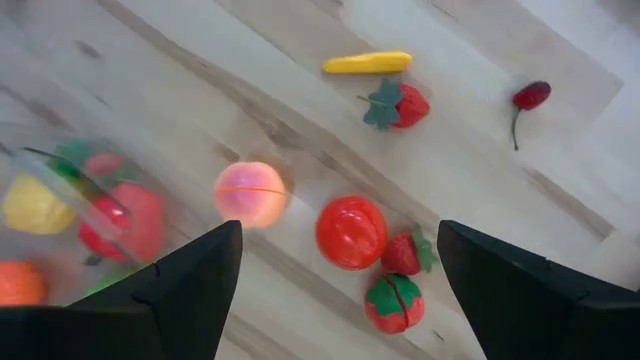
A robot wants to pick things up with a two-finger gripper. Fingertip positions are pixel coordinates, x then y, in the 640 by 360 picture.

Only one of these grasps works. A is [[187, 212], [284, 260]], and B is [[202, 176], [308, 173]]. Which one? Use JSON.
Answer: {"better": "B", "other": "misses"}

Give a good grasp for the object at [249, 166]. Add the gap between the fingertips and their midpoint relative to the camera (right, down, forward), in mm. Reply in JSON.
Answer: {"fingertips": [[230, 152], [281, 231]], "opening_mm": 75, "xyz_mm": [-49, 11, 261]}

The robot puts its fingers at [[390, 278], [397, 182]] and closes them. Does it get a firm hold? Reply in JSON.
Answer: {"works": false, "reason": "slips"}

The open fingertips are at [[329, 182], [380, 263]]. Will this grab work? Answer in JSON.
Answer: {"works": true}

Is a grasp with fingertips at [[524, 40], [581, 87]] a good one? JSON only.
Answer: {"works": false, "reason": "misses"}

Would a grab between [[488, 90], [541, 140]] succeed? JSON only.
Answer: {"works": false, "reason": "slips"}

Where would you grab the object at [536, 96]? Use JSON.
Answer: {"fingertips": [[509, 78], [544, 114]]}

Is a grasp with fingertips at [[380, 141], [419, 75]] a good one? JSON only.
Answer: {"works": true}

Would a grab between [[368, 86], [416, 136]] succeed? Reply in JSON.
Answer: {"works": true}

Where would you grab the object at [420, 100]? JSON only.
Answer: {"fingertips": [[379, 73], [411, 139]]}

